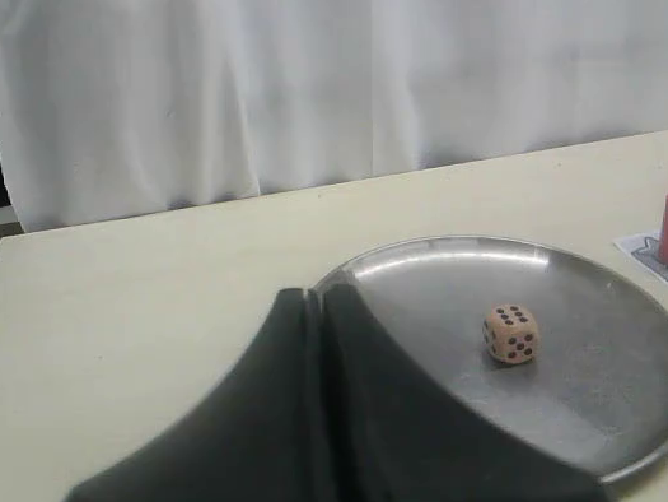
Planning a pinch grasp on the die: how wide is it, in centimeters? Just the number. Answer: 3.2
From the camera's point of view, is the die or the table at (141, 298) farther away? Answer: table
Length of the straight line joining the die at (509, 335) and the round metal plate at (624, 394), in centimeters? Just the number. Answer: 7.1
